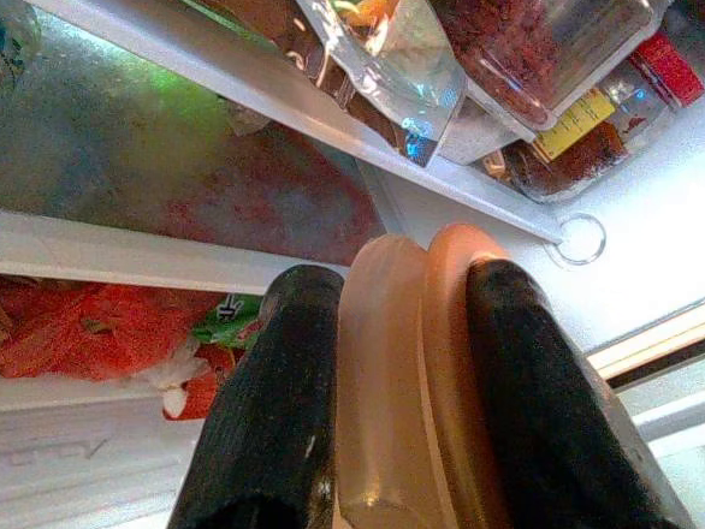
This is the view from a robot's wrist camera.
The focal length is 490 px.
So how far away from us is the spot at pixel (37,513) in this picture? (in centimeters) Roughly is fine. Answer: 60 cm
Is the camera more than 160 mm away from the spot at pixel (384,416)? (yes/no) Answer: no
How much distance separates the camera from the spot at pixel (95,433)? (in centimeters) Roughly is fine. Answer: 57 cm
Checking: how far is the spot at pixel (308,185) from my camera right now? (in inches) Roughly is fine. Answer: 20 in
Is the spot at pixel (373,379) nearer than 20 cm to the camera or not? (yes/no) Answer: yes
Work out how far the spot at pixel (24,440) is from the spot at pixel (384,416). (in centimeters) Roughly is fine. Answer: 60 cm
